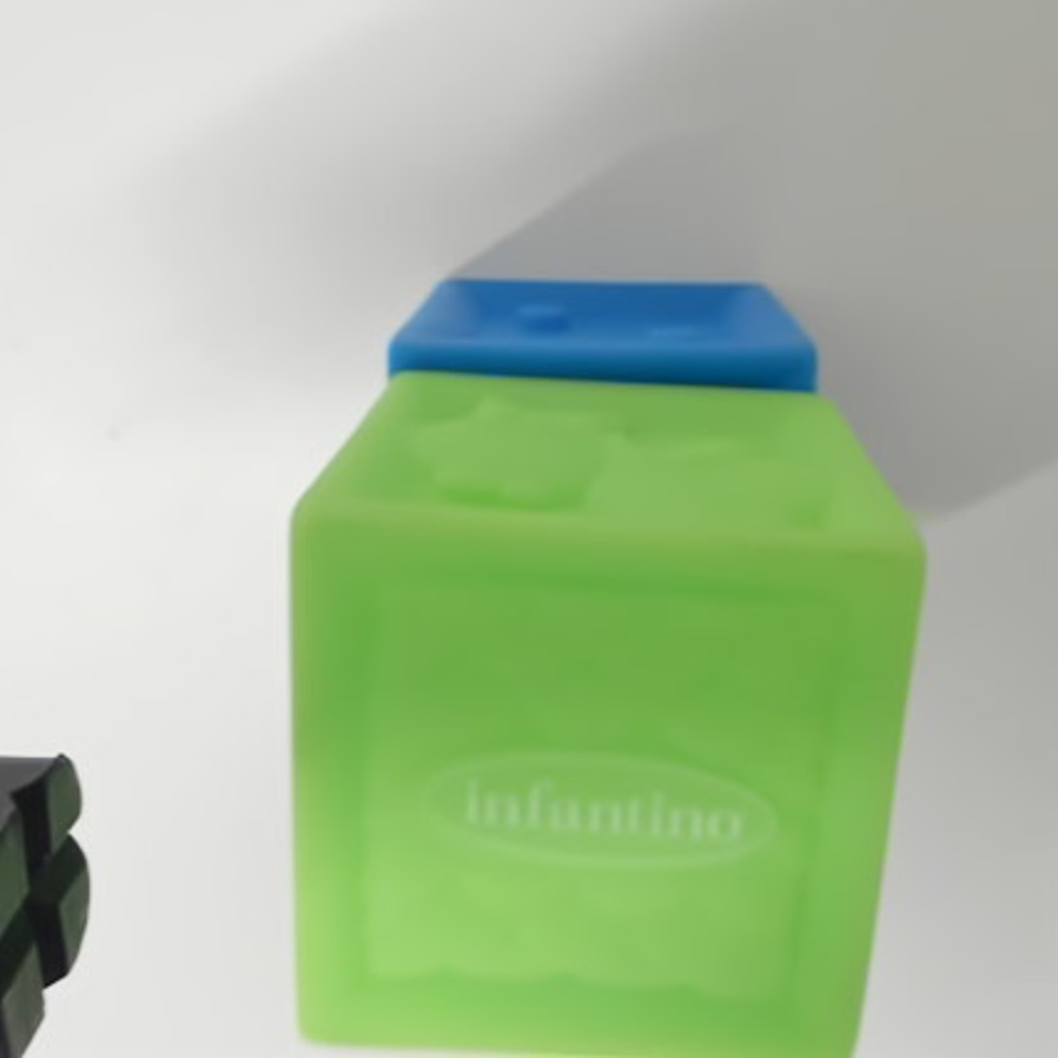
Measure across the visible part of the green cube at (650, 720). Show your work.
Actual span ≈ 5.3 cm
Edges: (295, 703), (900, 732)
Span in pixels = √((900 - 295)² + (732 - 703)²) = 606 px
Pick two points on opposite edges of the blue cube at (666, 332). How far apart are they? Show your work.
Actual span ≈ 5.2 cm
Edges: (412, 322), (809, 339)
Span in pixels = √((809 - 412)² + (339 - 322)²) = 397 px
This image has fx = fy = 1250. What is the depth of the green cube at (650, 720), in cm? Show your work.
Distance = focal length · actual span / span in pixels = 1250 · 5.3 / 606 = 10.9 cm
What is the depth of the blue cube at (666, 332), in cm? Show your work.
Distance = focal length · actual span / span in pixels = 1250 · 5.2 / 397 = 16.4 cm
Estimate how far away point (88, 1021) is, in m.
0.243
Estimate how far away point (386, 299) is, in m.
0.204
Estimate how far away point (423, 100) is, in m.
0.195
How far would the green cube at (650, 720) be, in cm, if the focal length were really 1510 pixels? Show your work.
Distance = focal length · actual span / span in pixels = 1510 · 5.3 / 606 = 13.2 cm
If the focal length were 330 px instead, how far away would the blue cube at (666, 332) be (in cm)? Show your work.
Distance = focal length · actual span / span in pixels = 330 · 5.2 / 397 = 4.3 cm
